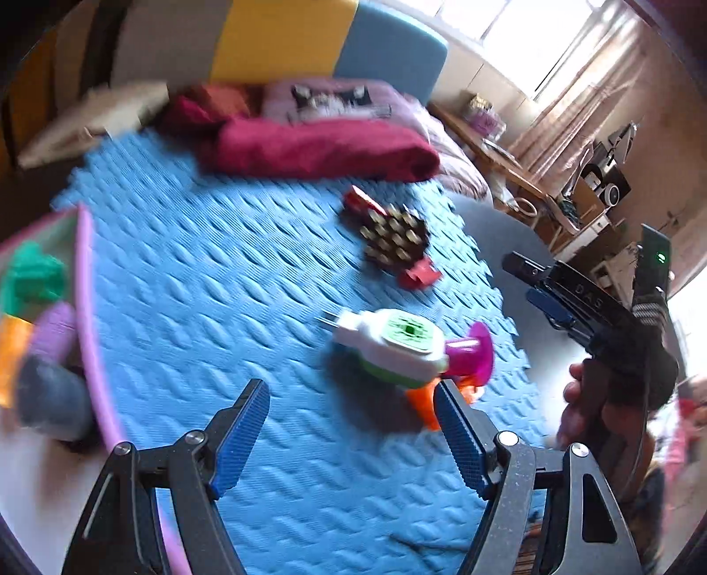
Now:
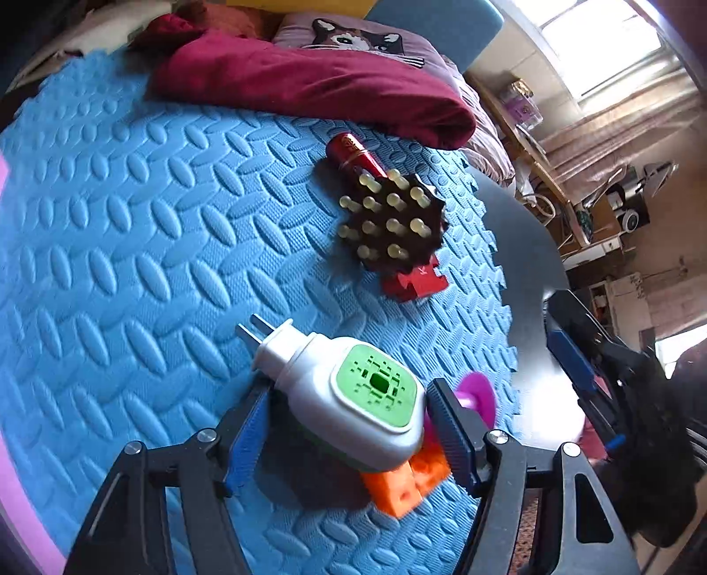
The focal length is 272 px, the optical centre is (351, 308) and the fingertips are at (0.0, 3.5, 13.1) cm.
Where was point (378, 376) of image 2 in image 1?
[407, 326]
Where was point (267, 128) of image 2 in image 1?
[297, 190]
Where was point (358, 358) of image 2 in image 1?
[393, 319]
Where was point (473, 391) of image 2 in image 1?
[477, 335]
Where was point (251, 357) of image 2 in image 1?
[329, 331]
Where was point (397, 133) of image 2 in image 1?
[384, 178]
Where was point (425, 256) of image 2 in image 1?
[421, 256]
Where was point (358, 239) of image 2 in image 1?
[378, 254]
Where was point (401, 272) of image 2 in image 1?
[408, 269]
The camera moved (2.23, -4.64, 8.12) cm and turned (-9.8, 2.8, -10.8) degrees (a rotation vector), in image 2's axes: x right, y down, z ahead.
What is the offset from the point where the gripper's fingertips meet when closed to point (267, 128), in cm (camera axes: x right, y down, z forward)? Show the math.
Same point in image 1: (297, 190)
Lens distortion: too large to triangulate
Estimated depth ≈ 16.6 cm
Right of the camera ≈ -6.4 cm
Down from the camera ≈ -13.7 cm
Offset = (right, down, depth) - fingertips = (-6.4, -13.7, 16.6) - (0.0, 3.5, 13.1) = (-6.4, -17.2, 3.5) cm
Between the fingers? no
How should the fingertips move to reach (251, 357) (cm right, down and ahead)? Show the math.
Same point in image 1: (329, 331)
Lens distortion: small
With the camera's turn undone = (329, 331) rotated by (9.8, -2.8, 10.8) degrees = (316, 279)
Shift in y = 279 - 357 = -78 px
Pixels from centre = 279 - 308 = -29 px
Depth = (focal length · move down - pixels from centre · move ahead) / shift = (272 · (-4.64) - (-29) · 8.12) / (-78) = (-1262.08 - (-235.48)) / (-78) = -1026.6 / (-78) = 13.2 cm
Right of the camera ≈ -5.1 cm
Down from the camera ≈ 2.5 cm
Offset = (right, down, depth) - fingertips = (-5.1, 2.5, 13.2) - (0.0, 3.5, 13.1) = (-5.1, -1.0, 0.1) cm
Between the fingers? no
